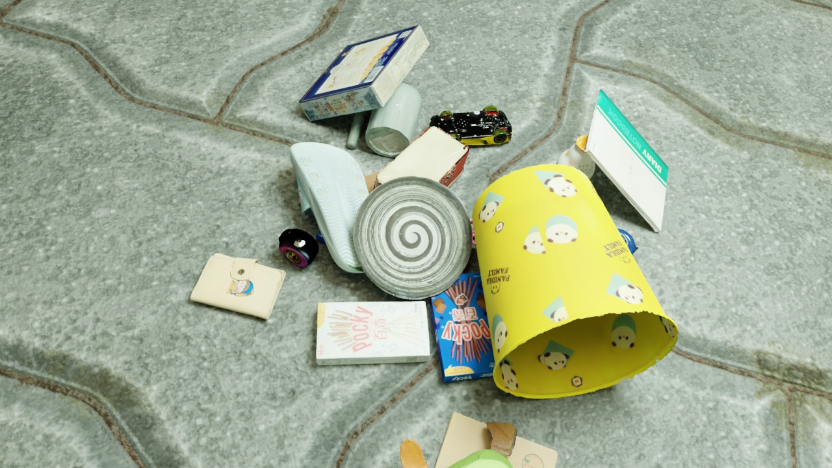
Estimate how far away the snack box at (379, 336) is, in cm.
84.2
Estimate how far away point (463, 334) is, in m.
0.845
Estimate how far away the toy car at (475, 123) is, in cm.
105.5
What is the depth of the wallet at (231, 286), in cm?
86.8
